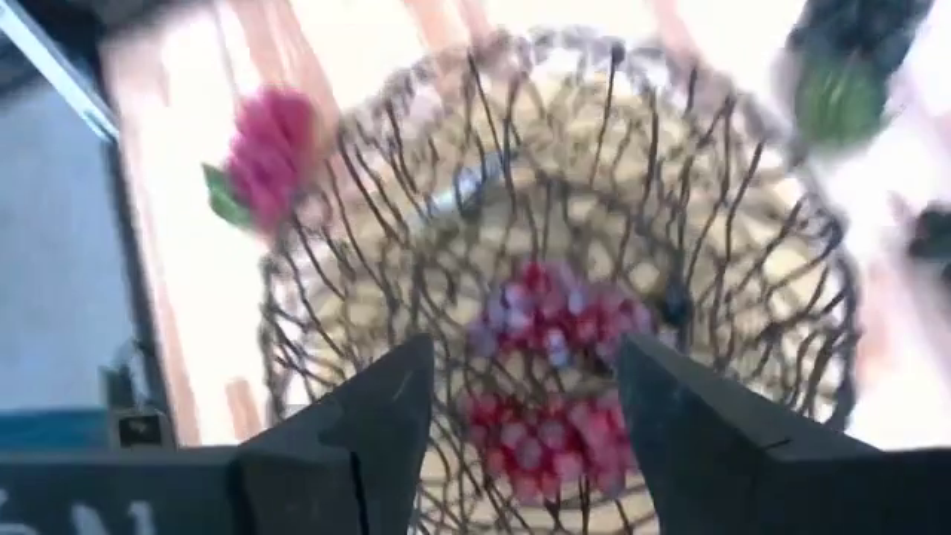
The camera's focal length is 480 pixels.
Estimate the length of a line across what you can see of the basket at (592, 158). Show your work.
True size ≈ 31.0 cm
Opposite edges: (266, 280), (853, 280)
Size in the image = 853 − 266 = 587 px
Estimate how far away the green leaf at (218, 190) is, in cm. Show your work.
True size ≈ 6.4 cm
Opposite edges: (204, 167), (241, 226)
Size in the image = √((241 − 204)² + (226 − 167)²) = 70 px
Distance = focal length × true size ÷ size in the image = 480 × 6.4 ÷ 70 = 43.9 cm
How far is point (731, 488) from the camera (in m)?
0.064
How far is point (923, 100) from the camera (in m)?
0.323
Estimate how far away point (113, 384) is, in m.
0.393
